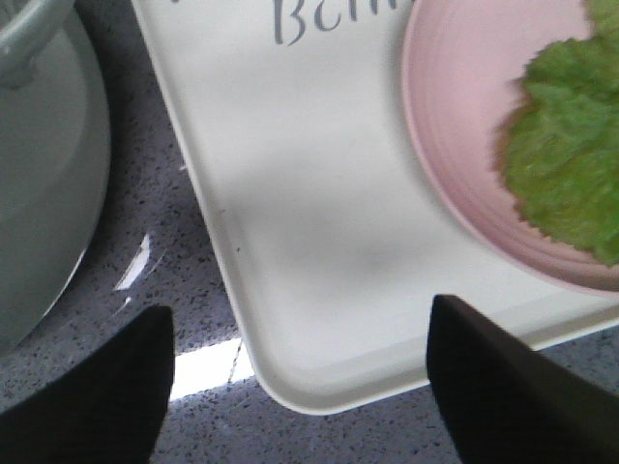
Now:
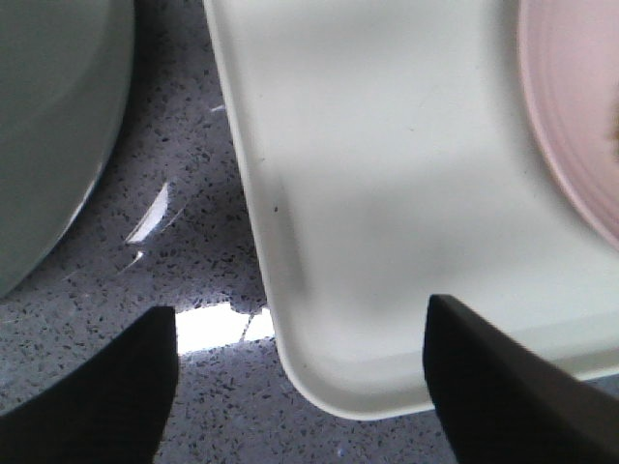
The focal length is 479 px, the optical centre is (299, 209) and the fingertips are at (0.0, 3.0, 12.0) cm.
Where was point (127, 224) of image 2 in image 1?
[116, 274]
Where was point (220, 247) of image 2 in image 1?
[195, 285]
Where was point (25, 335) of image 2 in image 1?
[37, 375]
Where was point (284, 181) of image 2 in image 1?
[243, 225]
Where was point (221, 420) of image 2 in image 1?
[210, 430]
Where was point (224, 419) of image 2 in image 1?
[213, 429]
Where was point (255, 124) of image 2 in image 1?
[214, 182]
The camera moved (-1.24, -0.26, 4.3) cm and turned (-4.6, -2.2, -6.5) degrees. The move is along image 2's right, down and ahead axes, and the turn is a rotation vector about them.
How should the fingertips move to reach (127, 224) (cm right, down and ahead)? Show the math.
Same point in image 1: (116, 274)
Lens distortion: small
Corrected for the turn = (116, 274) rotated by (4.6, 2.2, 6.5) degrees = (134, 215)
Parallax in y = 215 − 224 = -9 px, too small to triangulate
Depth ≈ 18.8 cm
Right of the camera = (x − centre x) × depth ÷ focal length = (127 − 299) × 18.8 ÷ 479 = -6.8 cm
Down from the camera = (y − centre y) × depth ÷ focal length = (224 − 209) × 18.8 ÷ 479 = 0.6 cm
From the fingertips = (right, down, depth) − fingertips = (-6.8, 0.6, 18.8) − (0.0, 3.0, 12.0) = (-6.8, -2.4, 6.8) cm
Is that point where the fingertips would close? no
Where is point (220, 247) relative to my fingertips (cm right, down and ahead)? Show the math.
Same point in image 1: (195, 285)
Lens distortion: small, but the point shifts too little to triangulate reliably
Depth ≈ 18.7 cm
Right of the camera = (x − centre x) × depth ÷ focal length = (220 − 299) × 18.7 ÷ 479 = -3.1 cm
Down from the camera = (y − centre y) × depth ÷ focal length = (247 − 209) × 18.7 ÷ 479 = 1.5 cm
From the fingertips = (right, down, depth) − fingertips = (-3.1, 1.5, 18.7) − (0.0, 3.0, 12.0) = (-3.1, -1.5, 6.7) cm
Is that point where the fingertips would close? no
